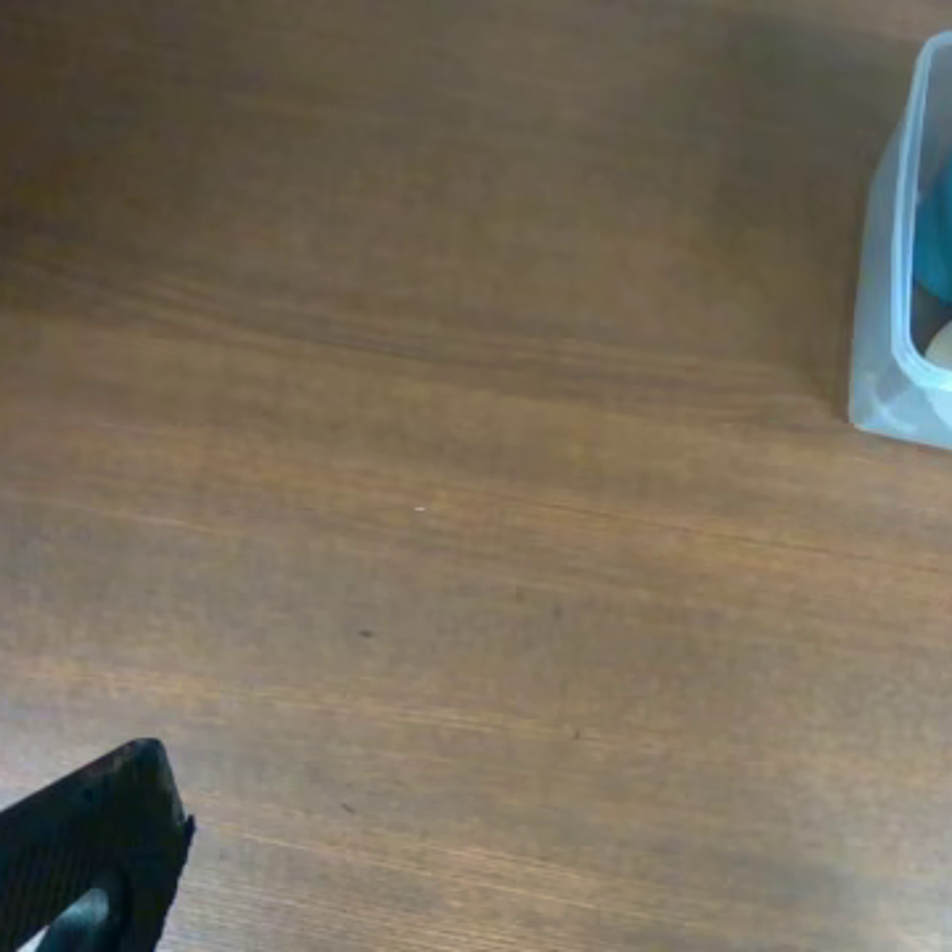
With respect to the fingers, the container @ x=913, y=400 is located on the right.
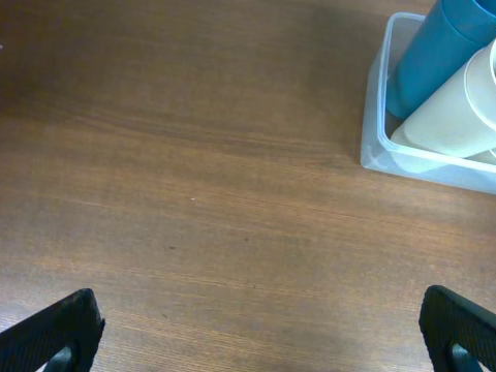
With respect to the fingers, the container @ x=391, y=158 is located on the right.
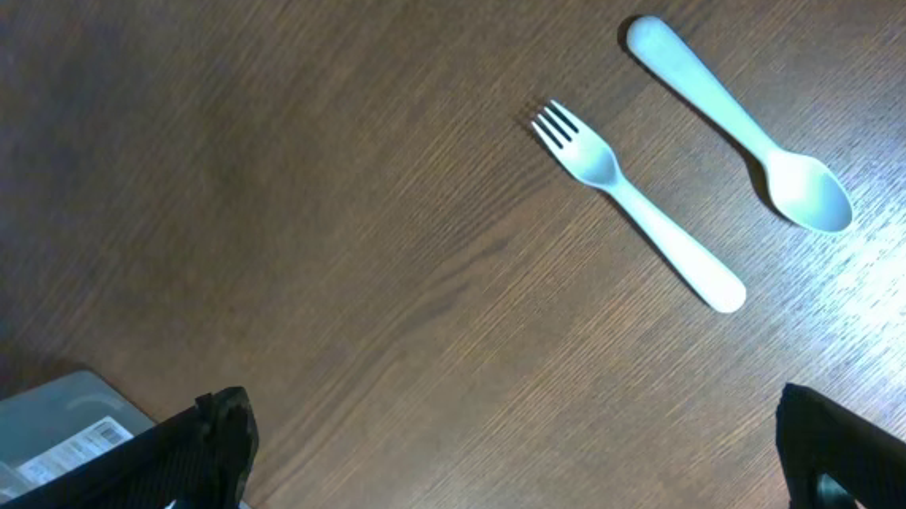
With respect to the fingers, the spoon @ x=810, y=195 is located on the right.
